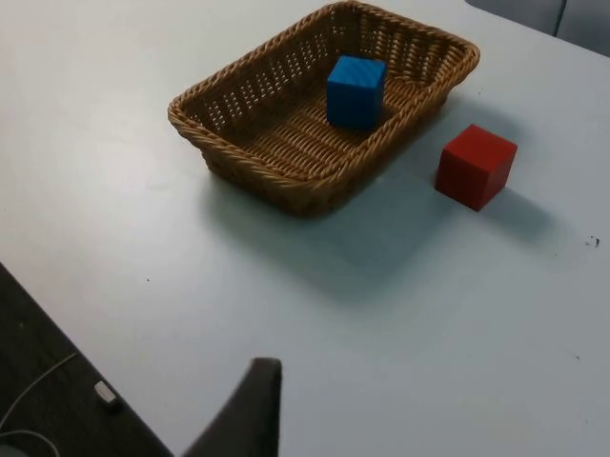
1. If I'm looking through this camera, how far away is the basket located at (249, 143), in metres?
I'd estimate 0.601 metres.
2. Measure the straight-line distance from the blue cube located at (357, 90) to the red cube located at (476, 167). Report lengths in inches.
The distance is about 5.7 inches.
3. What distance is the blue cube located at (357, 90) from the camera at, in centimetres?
Close to 57.8 centimetres.
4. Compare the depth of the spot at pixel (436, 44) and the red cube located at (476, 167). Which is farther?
The spot at pixel (436, 44), I'd say.
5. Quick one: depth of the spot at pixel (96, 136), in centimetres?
The spot at pixel (96, 136) sits about 63.2 centimetres away.
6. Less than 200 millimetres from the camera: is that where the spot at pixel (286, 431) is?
No.
